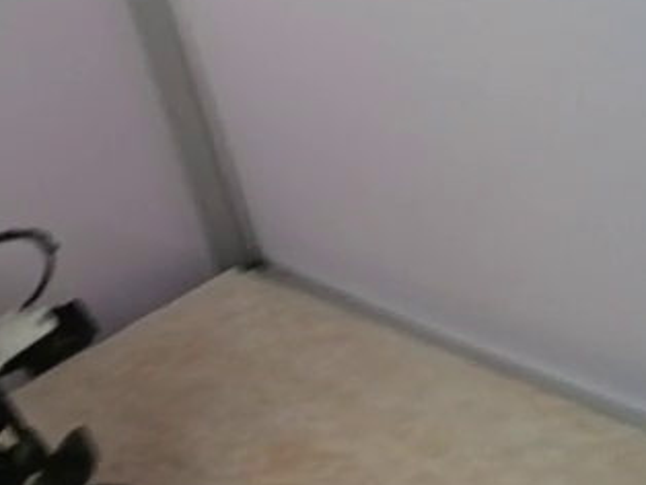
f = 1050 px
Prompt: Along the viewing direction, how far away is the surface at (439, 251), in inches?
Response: 32.9

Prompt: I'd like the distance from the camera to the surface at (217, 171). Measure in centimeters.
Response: 104.5

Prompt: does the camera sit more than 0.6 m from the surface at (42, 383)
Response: Yes.

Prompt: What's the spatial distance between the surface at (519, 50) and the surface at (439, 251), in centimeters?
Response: 21.4

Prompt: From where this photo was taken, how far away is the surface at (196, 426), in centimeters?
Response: 80.5

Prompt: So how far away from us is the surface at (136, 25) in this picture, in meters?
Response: 0.983

